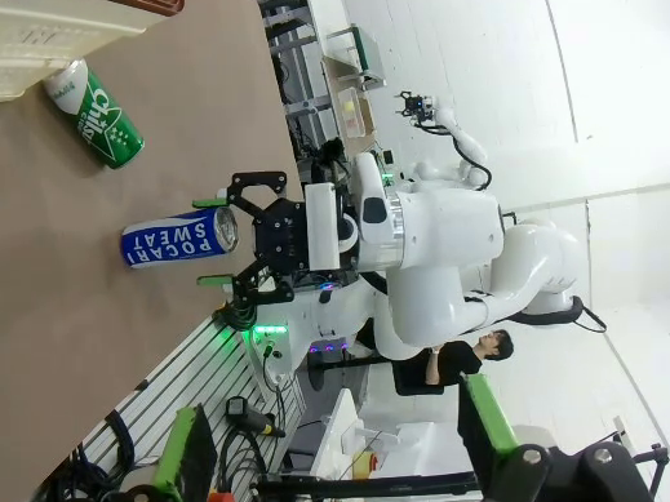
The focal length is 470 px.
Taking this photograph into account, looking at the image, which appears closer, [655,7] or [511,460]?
[511,460]

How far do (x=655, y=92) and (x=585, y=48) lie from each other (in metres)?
0.735

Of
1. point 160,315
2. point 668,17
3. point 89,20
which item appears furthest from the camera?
point 668,17

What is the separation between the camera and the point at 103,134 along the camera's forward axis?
473mm

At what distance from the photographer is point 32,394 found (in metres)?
0.373

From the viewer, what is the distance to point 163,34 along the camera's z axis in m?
0.742

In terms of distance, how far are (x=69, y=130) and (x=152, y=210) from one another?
0.202m

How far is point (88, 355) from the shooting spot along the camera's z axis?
0.471 metres

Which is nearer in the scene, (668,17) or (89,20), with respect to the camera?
(89,20)

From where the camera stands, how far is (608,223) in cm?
360.0

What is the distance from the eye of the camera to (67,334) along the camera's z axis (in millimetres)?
444

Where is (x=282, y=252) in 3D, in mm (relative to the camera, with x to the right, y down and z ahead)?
(-53, 1, 473)

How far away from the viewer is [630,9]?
296.2 cm

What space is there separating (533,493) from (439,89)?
3810 mm

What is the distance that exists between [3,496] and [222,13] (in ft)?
3.621

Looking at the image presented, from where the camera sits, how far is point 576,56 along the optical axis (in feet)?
10.556

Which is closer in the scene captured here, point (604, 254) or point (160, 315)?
point (160, 315)

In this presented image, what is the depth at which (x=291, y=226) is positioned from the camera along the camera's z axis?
0.470 m

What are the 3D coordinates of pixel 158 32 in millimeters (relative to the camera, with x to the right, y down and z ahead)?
(-304, -383, 718)

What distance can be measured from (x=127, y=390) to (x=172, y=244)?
0.193 metres

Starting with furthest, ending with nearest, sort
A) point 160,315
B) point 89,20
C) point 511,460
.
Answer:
point 160,315 > point 89,20 > point 511,460

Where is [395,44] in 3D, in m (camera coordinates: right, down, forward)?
(0.497, -1.652, 3.494)

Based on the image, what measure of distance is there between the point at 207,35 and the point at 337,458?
116.2 centimetres
